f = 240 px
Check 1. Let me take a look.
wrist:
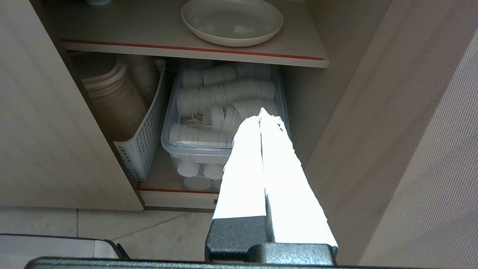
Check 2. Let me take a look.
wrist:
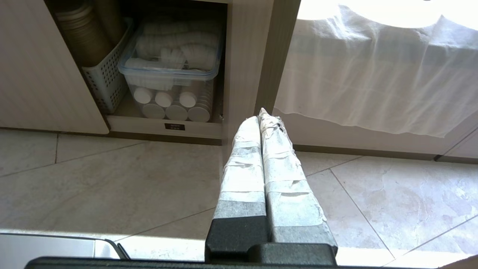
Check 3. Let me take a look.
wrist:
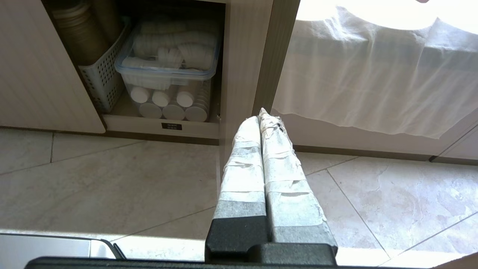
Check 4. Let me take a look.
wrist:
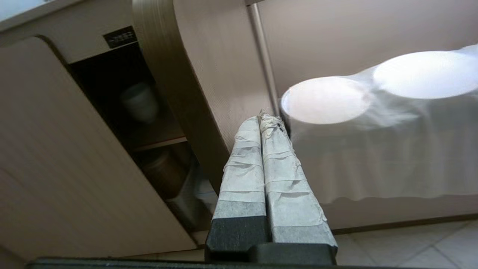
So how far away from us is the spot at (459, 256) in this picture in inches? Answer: approximately 28.6 in
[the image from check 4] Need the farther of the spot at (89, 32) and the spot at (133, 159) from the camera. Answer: the spot at (133, 159)
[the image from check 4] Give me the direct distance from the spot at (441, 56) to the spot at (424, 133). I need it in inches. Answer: approximately 10.6 in
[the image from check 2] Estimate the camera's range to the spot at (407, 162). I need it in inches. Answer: approximately 37.7 in
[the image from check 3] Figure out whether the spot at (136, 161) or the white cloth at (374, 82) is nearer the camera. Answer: the white cloth at (374, 82)
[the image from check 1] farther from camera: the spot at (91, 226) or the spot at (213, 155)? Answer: the spot at (91, 226)
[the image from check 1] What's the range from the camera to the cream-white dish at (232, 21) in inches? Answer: approximately 20.6 in
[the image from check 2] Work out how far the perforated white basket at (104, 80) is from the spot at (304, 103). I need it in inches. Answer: approximately 25.7 in
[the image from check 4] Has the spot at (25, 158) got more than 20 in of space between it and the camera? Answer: yes
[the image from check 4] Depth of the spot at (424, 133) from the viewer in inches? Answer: approximately 23.2 in
